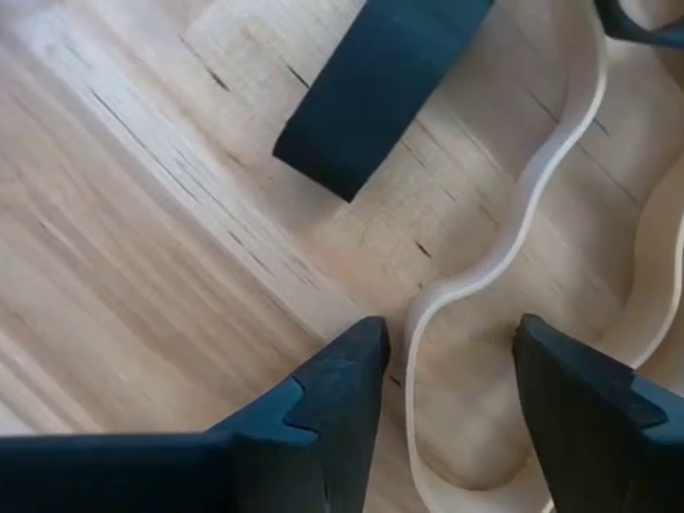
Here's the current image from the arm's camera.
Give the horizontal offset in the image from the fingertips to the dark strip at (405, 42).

Left by 0.4 in.

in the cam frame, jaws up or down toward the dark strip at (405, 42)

Up.

